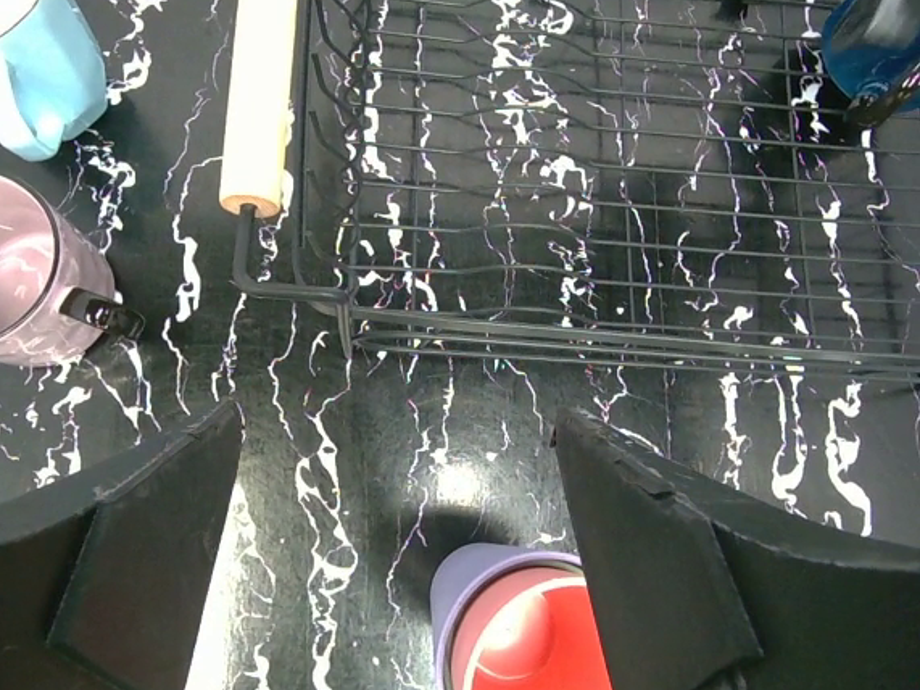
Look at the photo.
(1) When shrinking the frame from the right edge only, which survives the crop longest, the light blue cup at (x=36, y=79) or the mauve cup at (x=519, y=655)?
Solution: the light blue cup
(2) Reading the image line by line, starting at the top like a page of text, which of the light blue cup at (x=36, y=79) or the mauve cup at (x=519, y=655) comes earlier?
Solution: the light blue cup
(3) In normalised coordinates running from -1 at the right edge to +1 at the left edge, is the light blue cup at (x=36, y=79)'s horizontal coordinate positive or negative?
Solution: positive
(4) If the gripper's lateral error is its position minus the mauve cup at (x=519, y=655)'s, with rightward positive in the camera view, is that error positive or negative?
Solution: negative
